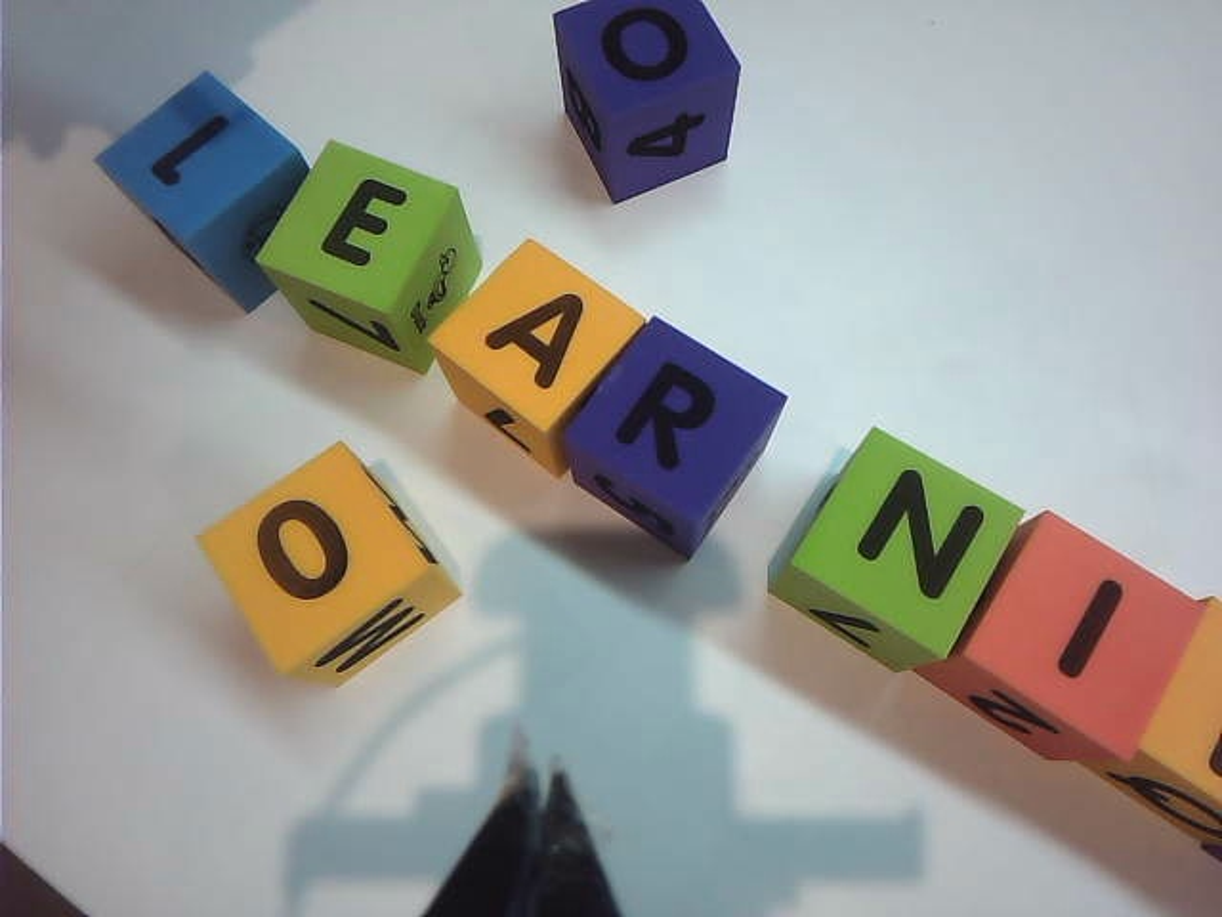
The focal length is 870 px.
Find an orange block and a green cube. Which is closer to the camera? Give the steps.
Orange block: pixel (1066, 658), depth ≈ 24.3 cm
Green cube: pixel (371, 253), depth ≈ 28.6 cm
Comparison: 24.3 < 28.6
Closer to the camera: orange block
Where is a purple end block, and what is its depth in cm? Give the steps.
Location: (673, 428)
Edge pixels: (598, 384), (741, 480)
Span in the image = √((741 − 598)² + (480 − 384)²) = 172 px
Physical span ≈ 5.3 cm
Distance from the camera = focal length × physical span / span in the image = 870 × 5.3 / 172 = 26.8 cm
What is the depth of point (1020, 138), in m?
0.356
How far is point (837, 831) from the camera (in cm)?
27.7
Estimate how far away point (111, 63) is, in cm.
37.3
